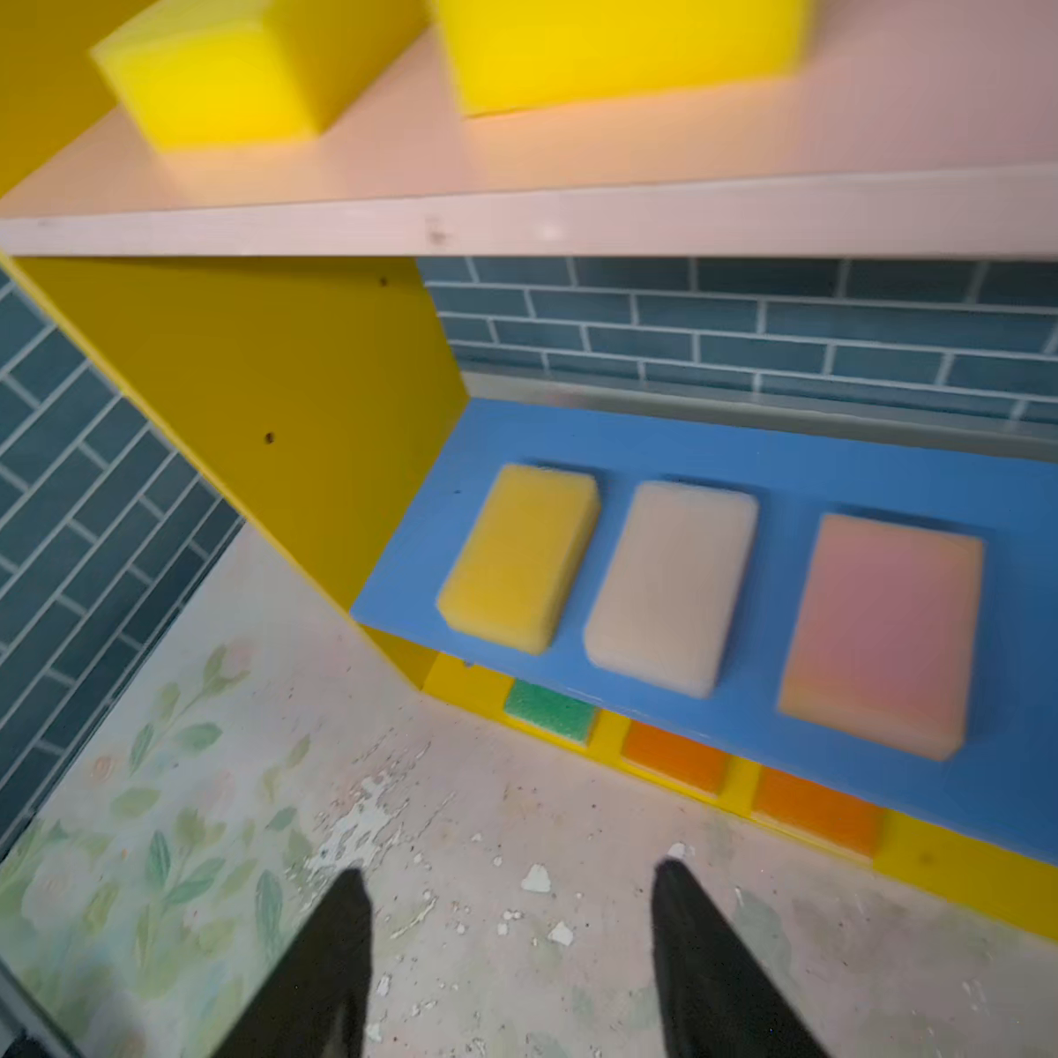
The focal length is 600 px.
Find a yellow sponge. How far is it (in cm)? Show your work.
Pixel: (520, 556)
Edges: (487, 639), (552, 470)
Size in the image = sqrt((552 - 487)**2 + (639 - 470)**2) = 181 px
Physical size ~ 11.3 cm
Distance = focal length * physical size / size in the image = 600 * 11.3 / 181 = 37.5 cm
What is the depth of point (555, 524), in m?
0.373
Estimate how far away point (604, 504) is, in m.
0.404
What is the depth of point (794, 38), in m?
0.104
